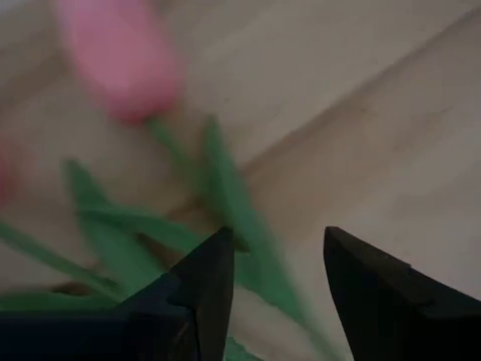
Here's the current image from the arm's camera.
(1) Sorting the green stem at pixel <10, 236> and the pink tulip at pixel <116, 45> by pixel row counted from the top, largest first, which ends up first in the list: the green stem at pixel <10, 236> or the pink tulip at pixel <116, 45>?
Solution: the green stem
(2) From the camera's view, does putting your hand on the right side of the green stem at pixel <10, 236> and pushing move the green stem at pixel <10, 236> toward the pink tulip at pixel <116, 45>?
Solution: no
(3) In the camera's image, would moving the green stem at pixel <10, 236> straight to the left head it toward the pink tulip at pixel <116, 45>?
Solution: no
